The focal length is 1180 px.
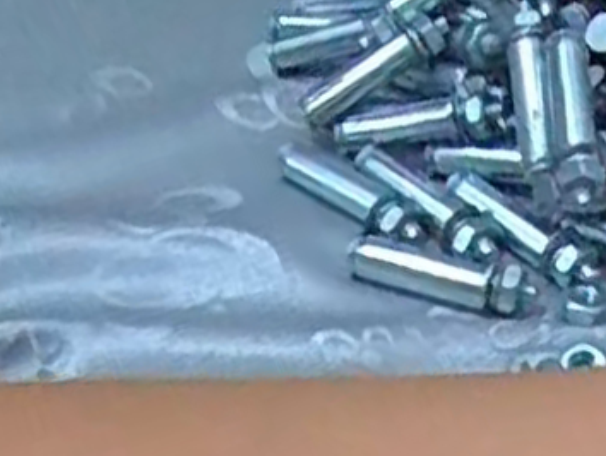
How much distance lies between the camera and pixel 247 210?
36.3cm

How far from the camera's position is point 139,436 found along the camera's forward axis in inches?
9.62

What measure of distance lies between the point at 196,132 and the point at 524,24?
0.112 m

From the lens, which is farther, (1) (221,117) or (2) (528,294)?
(1) (221,117)

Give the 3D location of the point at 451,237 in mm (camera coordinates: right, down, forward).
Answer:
(42, 3, 333)

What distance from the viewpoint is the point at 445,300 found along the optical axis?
325mm

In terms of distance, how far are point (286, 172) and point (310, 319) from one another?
5.7cm

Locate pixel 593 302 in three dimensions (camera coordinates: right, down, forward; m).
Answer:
(0.080, 0.021, 0.320)

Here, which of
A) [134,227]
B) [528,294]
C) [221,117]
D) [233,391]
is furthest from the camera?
[221,117]

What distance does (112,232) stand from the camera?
0.356 metres

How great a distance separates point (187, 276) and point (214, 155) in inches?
2.05

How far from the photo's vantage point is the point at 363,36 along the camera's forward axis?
378 mm

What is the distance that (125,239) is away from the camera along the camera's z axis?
0.353m

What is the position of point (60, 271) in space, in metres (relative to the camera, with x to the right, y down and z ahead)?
(-0.068, 0.013, 0.346)

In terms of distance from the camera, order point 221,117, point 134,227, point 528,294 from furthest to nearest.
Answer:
1. point 221,117
2. point 134,227
3. point 528,294

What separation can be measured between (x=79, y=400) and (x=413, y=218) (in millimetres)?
123

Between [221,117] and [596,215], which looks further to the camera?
[221,117]

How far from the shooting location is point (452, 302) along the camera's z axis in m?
0.325

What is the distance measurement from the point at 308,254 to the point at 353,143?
4.3cm

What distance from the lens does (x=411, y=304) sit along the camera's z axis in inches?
12.83

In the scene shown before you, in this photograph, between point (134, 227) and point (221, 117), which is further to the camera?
point (221, 117)

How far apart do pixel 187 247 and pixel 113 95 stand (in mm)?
79

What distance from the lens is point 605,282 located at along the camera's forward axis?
324 mm
